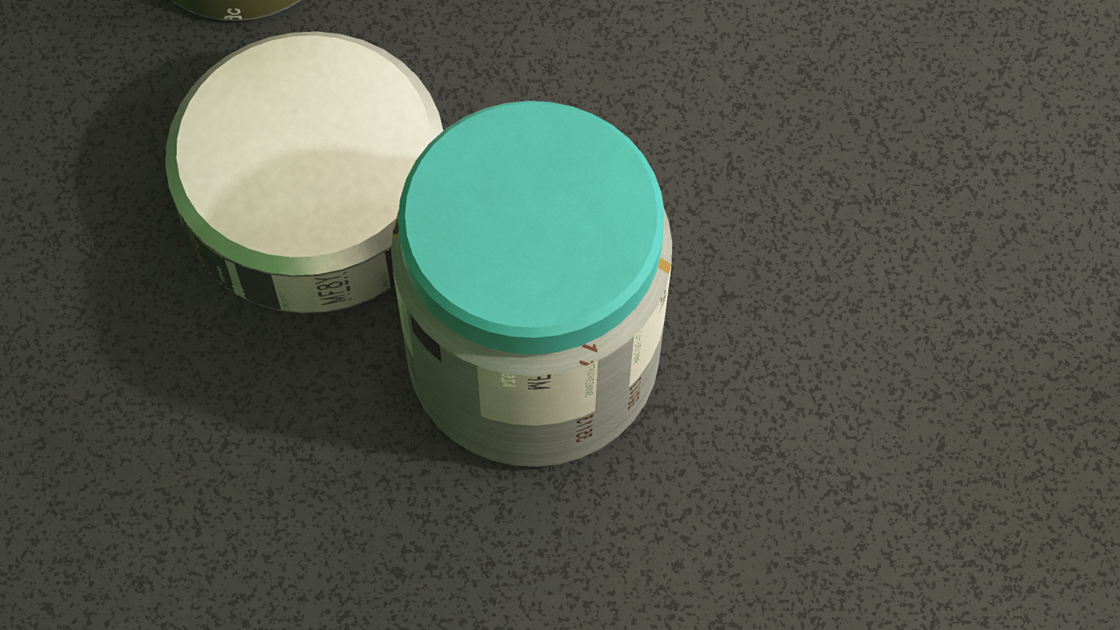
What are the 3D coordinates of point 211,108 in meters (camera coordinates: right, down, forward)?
(-0.106, -0.063, 0.617)

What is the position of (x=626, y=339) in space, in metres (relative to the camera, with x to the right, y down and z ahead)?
(0.018, 0.007, 0.541)

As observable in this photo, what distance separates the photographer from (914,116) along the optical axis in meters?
0.658

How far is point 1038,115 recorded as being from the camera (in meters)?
0.658

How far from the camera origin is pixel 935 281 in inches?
24.91

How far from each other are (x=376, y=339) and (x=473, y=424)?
59 millimetres

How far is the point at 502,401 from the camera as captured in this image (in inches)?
21.88

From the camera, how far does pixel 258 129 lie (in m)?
0.614

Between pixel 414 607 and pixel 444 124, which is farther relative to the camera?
pixel 444 124

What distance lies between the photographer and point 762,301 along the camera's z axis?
0.630m

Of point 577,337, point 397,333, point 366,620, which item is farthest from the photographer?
point 397,333

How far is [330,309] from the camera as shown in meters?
0.621

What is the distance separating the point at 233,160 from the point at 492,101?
0.094m

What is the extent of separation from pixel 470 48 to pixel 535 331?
6.88 inches

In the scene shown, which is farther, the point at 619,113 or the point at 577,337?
the point at 619,113

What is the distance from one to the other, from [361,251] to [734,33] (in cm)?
15.6

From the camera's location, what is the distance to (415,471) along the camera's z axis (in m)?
0.605
